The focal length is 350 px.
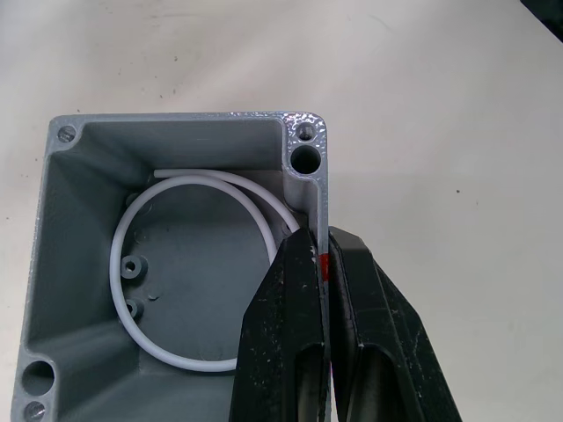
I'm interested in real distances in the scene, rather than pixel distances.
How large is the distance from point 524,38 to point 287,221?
13.5 centimetres

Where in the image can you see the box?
(176, 141)

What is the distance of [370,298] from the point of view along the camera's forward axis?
66 millimetres

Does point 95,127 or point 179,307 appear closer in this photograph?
point 95,127

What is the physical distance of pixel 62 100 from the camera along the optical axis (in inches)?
5.77

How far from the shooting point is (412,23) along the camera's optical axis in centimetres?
15.1

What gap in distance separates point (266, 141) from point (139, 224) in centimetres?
5.3

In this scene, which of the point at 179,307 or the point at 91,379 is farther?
the point at 179,307

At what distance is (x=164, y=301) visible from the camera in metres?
0.112

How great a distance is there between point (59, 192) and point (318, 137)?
67 millimetres

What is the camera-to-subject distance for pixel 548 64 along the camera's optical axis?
14.5cm

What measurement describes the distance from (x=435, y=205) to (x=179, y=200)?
3.67 inches

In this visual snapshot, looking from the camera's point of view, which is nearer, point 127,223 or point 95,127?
point 95,127

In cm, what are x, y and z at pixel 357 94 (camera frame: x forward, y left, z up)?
(14.3, -3.1, 4.8)

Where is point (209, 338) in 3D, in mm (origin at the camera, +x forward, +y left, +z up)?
(110, 23, -41)

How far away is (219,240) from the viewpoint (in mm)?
114

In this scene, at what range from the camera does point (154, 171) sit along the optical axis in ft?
0.379

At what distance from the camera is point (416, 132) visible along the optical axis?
0.452ft
